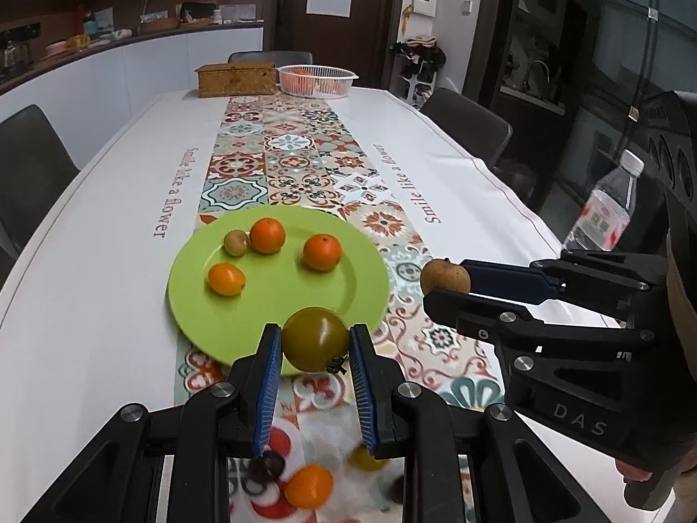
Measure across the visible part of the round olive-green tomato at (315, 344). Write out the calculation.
True size ≈ 2.6 cm
Edges: (315, 372), (316, 307)
Size in pixels = √((316 − 315)² + (372 − 307)²) = 65 px
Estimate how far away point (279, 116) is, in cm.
70.6
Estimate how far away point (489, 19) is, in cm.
119.7
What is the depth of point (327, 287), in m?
0.307
